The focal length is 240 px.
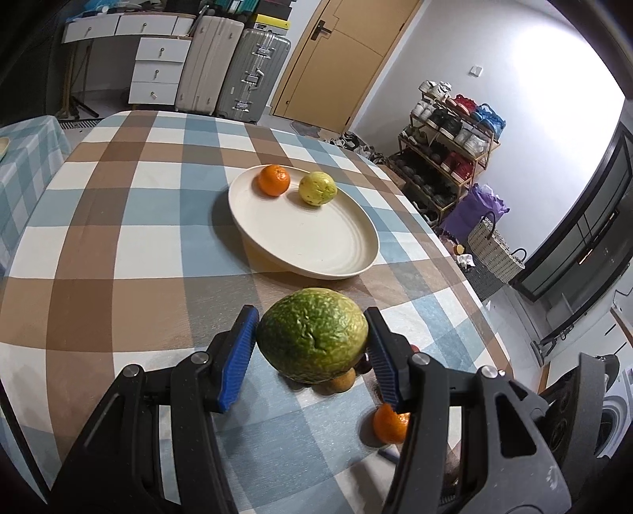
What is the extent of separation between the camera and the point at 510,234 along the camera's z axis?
1.504m

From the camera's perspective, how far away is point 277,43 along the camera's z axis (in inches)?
53.89

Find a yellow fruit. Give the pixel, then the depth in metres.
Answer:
[317, 189], 0.375 metres

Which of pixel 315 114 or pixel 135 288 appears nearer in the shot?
pixel 135 288

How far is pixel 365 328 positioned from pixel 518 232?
7.100 feet

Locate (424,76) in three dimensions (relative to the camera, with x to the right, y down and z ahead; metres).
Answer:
(1.284, -1.927, 1.987)

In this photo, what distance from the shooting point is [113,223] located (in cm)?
22.0

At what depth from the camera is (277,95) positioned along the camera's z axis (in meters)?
2.288

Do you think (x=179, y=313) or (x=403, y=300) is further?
(x=403, y=300)

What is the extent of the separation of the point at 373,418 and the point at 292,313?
0.191 metres

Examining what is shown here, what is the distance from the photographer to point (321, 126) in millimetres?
2784

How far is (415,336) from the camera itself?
306 mm

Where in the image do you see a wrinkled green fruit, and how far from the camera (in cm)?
(313, 340), 9.4 cm

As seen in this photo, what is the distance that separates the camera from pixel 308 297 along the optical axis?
109mm

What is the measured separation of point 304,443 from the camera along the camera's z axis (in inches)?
6.36

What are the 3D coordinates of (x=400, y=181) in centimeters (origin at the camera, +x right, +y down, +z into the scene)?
(77.8, -57.9, 194.0)

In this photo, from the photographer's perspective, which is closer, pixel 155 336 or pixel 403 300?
pixel 155 336

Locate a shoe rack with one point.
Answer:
[447, 158]

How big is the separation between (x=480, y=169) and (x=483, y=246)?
880mm

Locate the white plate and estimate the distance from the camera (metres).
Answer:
(317,245), 0.346 metres

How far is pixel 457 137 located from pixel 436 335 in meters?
1.827
